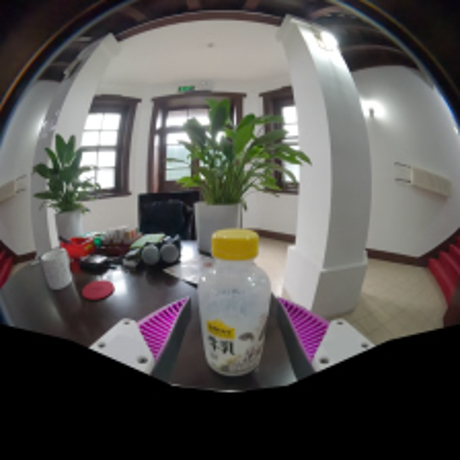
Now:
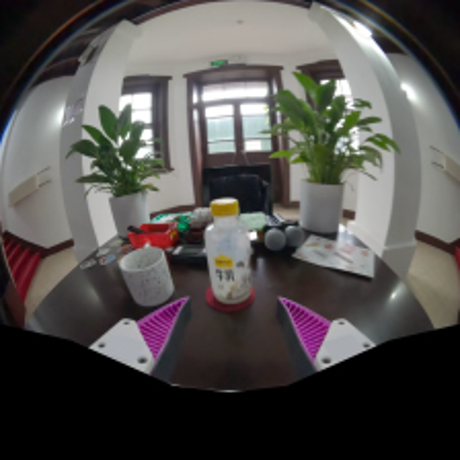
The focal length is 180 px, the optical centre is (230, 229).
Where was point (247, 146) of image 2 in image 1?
hidden
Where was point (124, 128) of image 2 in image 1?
[68, 155]
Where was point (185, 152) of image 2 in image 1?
[143, 178]
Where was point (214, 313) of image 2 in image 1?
[82, 298]
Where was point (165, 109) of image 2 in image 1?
[130, 133]
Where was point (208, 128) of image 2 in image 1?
[167, 154]
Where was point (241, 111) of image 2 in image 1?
hidden
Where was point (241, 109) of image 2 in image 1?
hidden
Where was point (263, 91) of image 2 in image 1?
hidden
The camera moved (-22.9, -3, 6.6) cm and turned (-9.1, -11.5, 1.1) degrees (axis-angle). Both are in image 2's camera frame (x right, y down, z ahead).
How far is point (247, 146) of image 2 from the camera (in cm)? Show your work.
Match in image 1: hidden, so can't triangulate
Estimated depth ≈ 334.7 cm
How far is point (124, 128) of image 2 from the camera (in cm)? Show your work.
Match in image 1: (68, 155)
Lens distortion: too large to triangulate
Estimated depth ≈ 47.2 cm
